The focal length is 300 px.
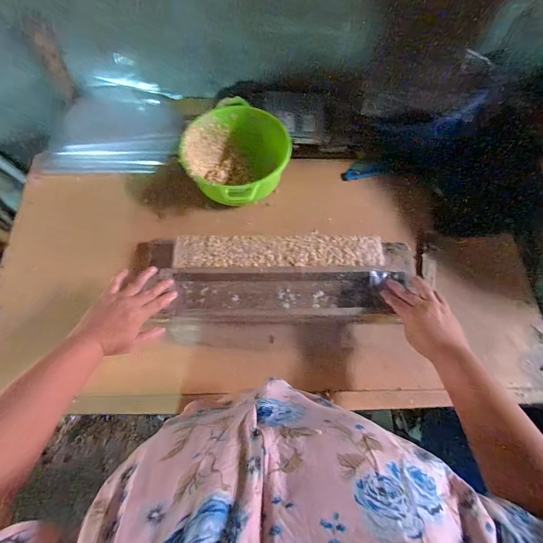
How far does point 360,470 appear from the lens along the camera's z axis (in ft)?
0.766

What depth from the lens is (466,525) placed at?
22.8 cm

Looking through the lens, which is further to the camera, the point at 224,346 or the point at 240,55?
the point at 240,55

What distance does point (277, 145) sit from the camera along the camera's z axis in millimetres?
597

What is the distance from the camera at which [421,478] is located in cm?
24.1

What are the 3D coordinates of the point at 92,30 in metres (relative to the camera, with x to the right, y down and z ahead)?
(-0.393, -0.529, 0.677)

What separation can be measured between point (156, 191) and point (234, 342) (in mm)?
366

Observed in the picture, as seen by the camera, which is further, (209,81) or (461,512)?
(209,81)

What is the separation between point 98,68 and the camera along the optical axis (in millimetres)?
733

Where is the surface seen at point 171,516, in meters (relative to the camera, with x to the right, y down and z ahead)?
(-0.070, 0.171, 0.205)

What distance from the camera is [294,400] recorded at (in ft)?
1.126

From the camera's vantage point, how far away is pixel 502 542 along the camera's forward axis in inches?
8.57

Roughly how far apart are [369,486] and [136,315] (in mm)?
376

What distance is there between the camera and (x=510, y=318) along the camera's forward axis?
0.589 m

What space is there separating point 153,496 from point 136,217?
54.3 cm

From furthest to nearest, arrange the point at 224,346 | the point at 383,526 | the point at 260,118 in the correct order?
the point at 260,118 → the point at 224,346 → the point at 383,526

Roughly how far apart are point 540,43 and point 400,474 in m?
0.825

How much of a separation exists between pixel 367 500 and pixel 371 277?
0.369 m

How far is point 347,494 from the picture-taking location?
0.717ft

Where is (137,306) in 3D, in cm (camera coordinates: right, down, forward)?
(-20.6, 5.5, 46.2)

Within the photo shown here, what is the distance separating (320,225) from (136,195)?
0.474 meters

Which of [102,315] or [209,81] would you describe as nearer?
[102,315]

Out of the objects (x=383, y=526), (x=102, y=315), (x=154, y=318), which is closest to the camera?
(x=383, y=526)
